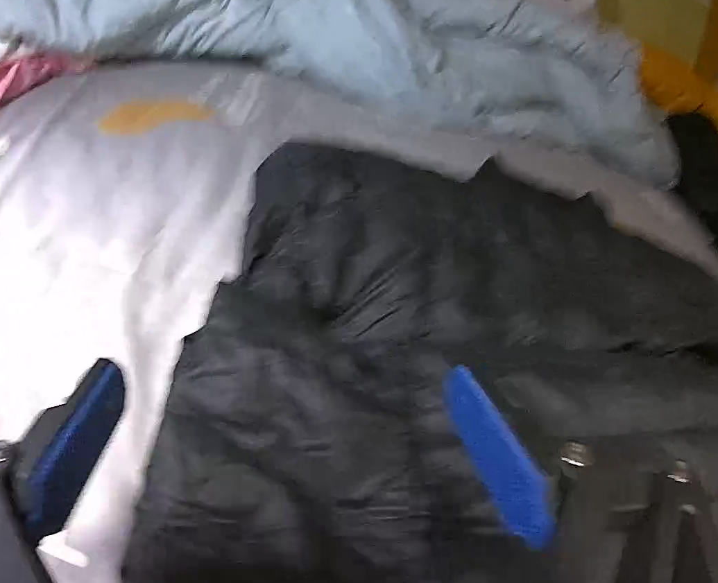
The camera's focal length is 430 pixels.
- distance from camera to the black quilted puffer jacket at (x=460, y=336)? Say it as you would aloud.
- twenty-two centimetres
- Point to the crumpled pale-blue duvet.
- (x=286, y=11)
